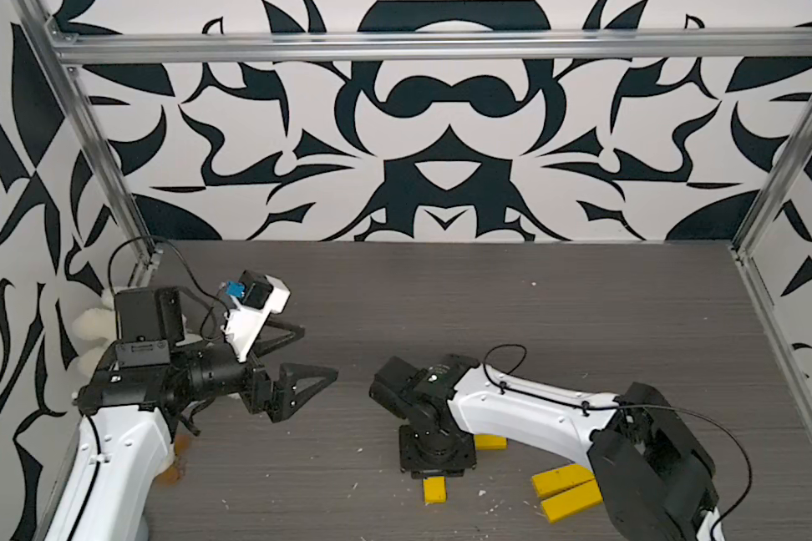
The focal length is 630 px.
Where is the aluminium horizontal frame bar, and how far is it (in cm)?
(195, 45), 94.9 cm
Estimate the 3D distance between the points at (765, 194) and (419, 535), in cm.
87.7
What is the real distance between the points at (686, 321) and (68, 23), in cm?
110.6
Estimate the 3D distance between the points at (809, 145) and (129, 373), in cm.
110.0
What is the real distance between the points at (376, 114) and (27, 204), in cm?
54.3
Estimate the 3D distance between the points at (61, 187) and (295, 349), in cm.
55.1
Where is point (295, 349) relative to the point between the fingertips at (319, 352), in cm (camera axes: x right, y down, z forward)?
-3.2, -0.3, 1.6
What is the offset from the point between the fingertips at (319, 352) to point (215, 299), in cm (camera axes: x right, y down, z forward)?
-8.8, -6.2, -11.5
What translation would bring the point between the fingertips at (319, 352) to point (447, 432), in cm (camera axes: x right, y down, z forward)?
15.1, 8.6, -5.3
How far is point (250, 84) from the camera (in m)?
1.010
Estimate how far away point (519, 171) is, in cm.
113.9
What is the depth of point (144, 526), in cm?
86.2
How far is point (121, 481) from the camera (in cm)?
49.0
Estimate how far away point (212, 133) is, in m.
1.078
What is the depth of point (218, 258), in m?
1.247
